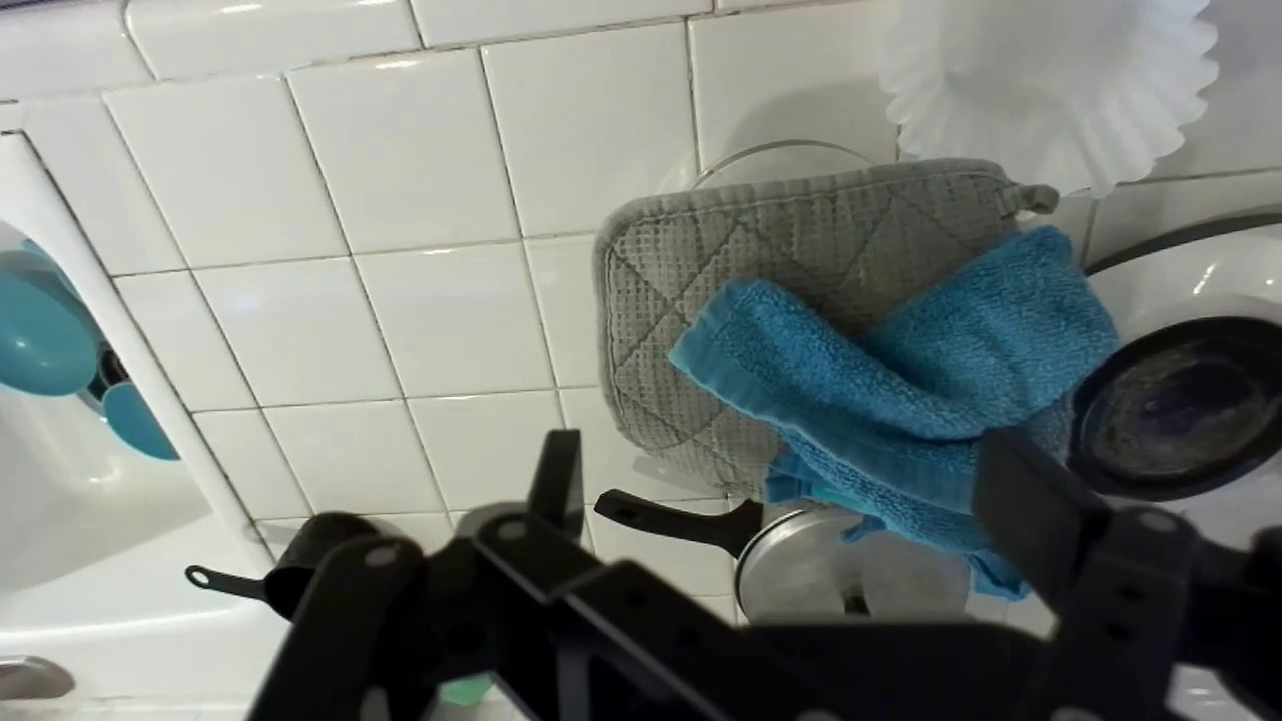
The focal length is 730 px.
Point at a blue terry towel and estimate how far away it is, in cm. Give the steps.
Pixel: (883, 402)
Opposite edges: (713, 298), (1067, 427)
Size in pixels = sqrt((1067 - 713)^2 + (427 - 298)^2) = 377 px
Real size: about 13.7 cm
Distance = focal length * real size / size in pixels = 730 * 13.7 / 377 = 26.5 cm
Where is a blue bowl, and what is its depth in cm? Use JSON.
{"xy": [46, 321], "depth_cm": 71.4}
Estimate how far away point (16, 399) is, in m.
0.788
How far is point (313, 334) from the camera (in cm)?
50.1
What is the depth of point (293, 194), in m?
0.444
